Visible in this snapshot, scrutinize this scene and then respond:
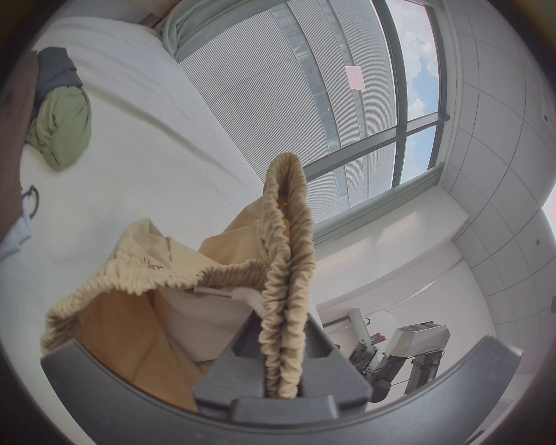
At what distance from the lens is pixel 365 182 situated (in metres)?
1.620

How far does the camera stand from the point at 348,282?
1783mm

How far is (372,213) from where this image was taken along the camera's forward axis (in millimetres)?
1837

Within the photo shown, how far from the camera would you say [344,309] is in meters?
2.081

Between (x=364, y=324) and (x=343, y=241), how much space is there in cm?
121.1

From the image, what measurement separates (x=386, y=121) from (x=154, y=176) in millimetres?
1924

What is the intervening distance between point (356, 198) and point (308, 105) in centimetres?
126.9

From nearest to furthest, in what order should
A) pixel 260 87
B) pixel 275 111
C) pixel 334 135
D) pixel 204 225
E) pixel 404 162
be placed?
1. pixel 204 225
2. pixel 260 87
3. pixel 275 111
4. pixel 334 135
5. pixel 404 162

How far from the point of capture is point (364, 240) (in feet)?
6.312

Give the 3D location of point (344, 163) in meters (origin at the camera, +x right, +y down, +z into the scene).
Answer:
(0.642, -0.571, 1.311)

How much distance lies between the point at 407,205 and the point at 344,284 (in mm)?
1530

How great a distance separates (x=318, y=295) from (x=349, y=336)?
3.339 feet

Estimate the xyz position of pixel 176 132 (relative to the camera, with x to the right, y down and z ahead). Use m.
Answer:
(-0.292, -0.262, 0.342)

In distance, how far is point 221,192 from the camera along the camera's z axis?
0.475 metres

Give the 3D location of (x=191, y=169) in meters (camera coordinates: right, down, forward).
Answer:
(-0.234, -0.144, 0.361)

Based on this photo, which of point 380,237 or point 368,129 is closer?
point 368,129

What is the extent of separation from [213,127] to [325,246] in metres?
1.957

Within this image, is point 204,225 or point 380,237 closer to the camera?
point 204,225

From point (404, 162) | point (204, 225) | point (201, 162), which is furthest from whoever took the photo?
point (404, 162)

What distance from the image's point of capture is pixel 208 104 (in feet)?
2.661

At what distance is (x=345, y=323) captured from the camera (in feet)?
6.355

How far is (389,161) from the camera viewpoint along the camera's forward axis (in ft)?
4.909
